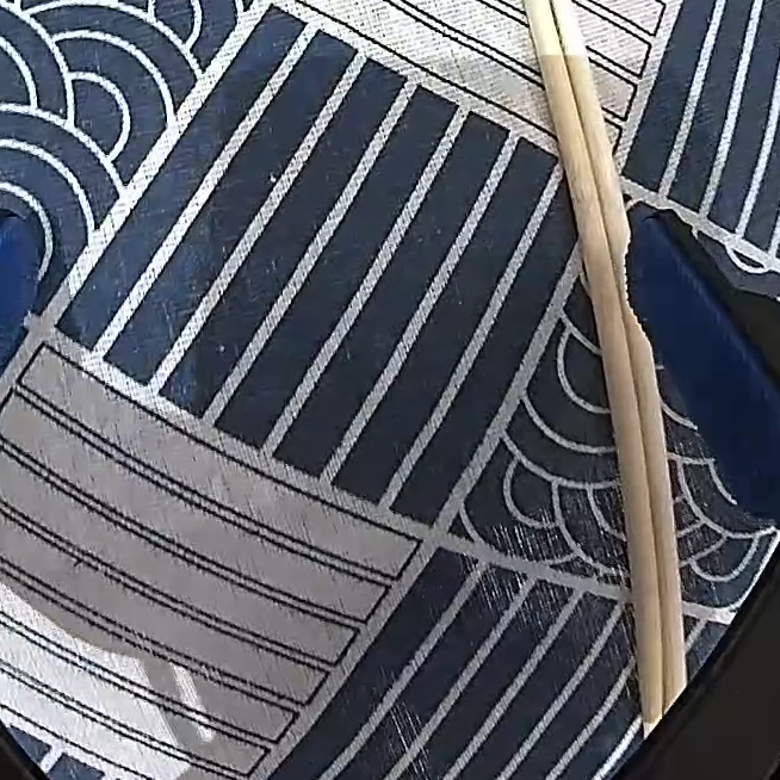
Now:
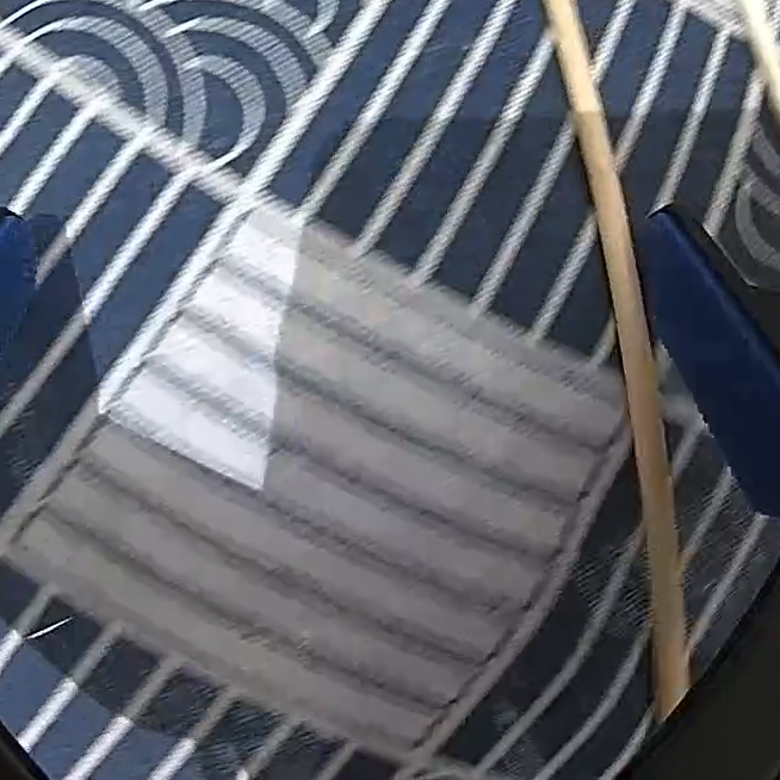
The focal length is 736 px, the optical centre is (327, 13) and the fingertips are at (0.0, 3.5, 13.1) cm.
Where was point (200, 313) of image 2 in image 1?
[4, 443]
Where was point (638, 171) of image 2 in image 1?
[443, 321]
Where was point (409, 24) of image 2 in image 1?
[212, 151]
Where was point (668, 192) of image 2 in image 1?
[478, 339]
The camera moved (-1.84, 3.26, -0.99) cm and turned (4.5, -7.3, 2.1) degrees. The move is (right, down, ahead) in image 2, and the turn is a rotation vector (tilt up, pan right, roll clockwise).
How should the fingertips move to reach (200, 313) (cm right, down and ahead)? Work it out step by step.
Same point in image 1: (4, 443)
Lens distortion: too large to triangulate
Depth ≈ 10.9 cm
Right of the camera ≈ -2.0 cm
Down from the camera ≈ 4.8 cm
From the fingertips = (right, down, depth) - fingertips = (-2.0, 4.8, 10.9) - (0.0, 3.5, 13.1) = (-2.0, 1.3, -2.2) cm
Between the fingers? maybe
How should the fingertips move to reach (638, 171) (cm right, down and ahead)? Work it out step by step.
Same point in image 1: (443, 321)
Lens distortion: noticeable, but triangulation still works here
With the camera's turn undone = (443, 321) rotated by (-4.5, 7.3, -2.1) degrees = (561, 396)
Parallax in y = 396 - 171 = 225 px
Pixels from centre = 396 - 13 = 383 px
Depth = (focal length * move down - pixels from centre * move ahead) / parallax = (736 * 3.26 - 383 * (-0.99)) / 225 = (2399.36 - (-379.17)) / 225 = 2778.53 / 225 = 12.3 cm
Right of the camera ≈ 5.7 cm
Down from the camera ≈ 2.9 cm
From the fingertips = (right, down, depth) - fingertips = (5.7, 2.9, 12.3) - (0.0, 3.5, 13.1) = (5.7, -0.6, -0.8) cm
Between the fingers? no
